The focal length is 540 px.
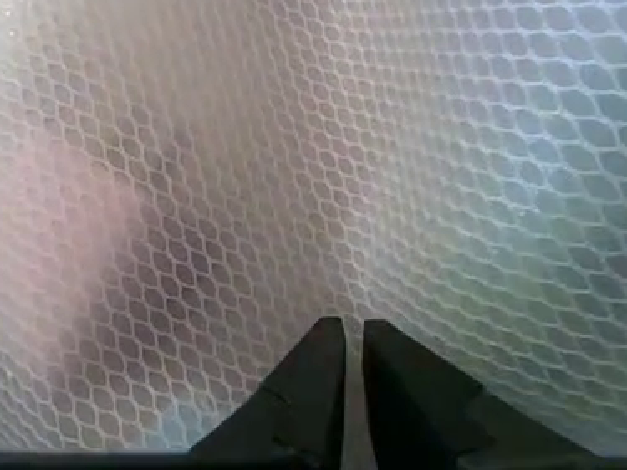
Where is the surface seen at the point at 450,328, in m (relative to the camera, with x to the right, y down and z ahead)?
(0.027, 0.019, 0.108)

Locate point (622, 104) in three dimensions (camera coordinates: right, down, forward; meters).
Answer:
(0.058, -0.024, 0.102)

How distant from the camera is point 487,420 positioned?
0.212 ft

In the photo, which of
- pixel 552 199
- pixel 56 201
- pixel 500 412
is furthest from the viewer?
pixel 56 201

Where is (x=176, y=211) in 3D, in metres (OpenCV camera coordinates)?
(-0.032, -0.005, 0.126)

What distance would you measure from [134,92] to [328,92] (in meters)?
0.047

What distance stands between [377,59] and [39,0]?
8.7 cm

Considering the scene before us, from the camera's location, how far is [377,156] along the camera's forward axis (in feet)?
0.395

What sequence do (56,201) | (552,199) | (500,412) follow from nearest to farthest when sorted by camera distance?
(500,412), (552,199), (56,201)

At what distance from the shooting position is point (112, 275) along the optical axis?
0.415ft

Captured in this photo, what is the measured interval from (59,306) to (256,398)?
79 mm

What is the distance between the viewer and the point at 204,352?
0.404 feet

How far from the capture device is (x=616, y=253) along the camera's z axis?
10.0cm

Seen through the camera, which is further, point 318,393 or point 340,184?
point 340,184

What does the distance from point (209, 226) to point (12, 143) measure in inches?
2.27

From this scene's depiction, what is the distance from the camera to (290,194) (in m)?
0.125

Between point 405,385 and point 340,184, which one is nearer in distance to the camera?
point 405,385

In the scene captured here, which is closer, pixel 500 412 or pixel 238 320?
pixel 500 412

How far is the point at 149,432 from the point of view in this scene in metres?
0.120

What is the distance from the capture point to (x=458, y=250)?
109 mm

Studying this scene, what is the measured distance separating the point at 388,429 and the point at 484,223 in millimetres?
47

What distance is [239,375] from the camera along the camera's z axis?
0.395 ft
